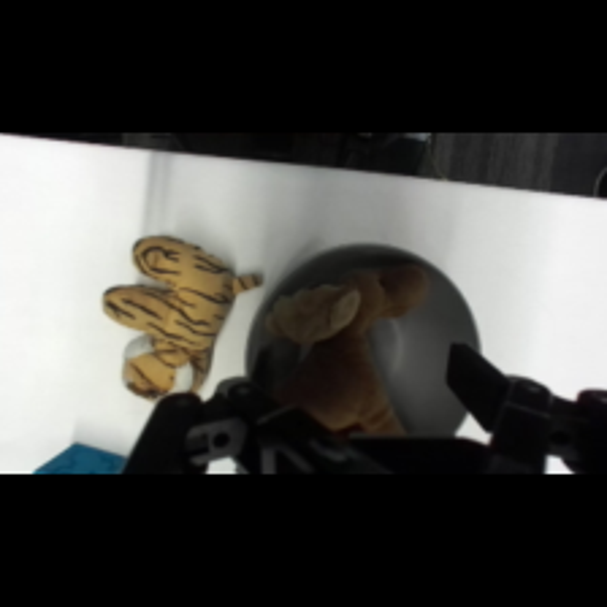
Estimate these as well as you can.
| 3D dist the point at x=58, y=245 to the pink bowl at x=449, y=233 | Not found. |
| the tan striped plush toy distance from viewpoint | 24.1 centimeters. |
